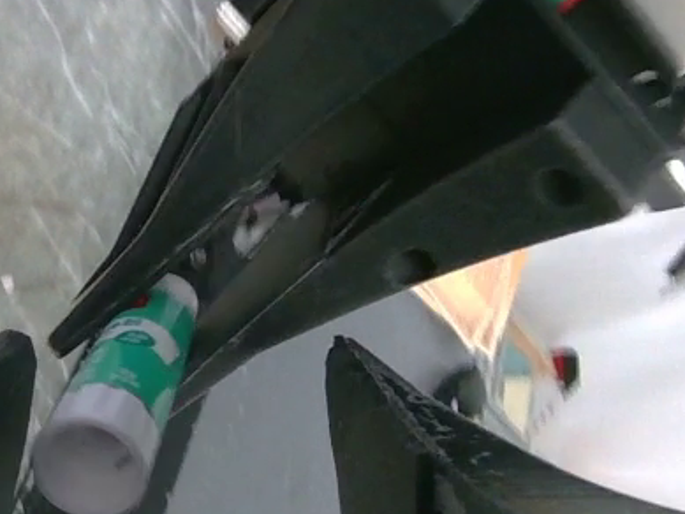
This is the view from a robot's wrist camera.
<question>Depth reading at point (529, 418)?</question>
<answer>171 cm</answer>
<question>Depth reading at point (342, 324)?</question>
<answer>78 cm</answer>
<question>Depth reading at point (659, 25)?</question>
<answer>13 cm</answer>
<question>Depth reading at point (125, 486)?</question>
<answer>12 cm</answer>
